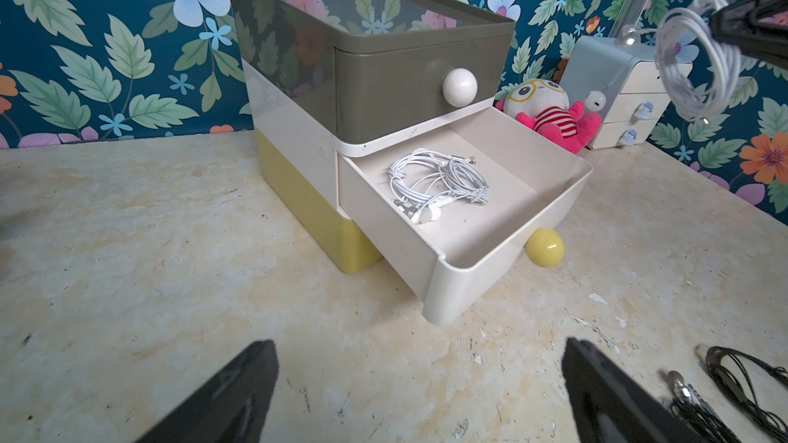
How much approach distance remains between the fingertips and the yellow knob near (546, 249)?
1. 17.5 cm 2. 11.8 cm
2

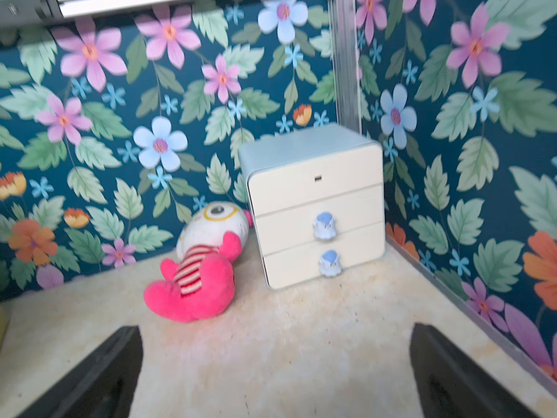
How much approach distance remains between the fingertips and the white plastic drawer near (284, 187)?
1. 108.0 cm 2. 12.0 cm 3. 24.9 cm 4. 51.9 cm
3

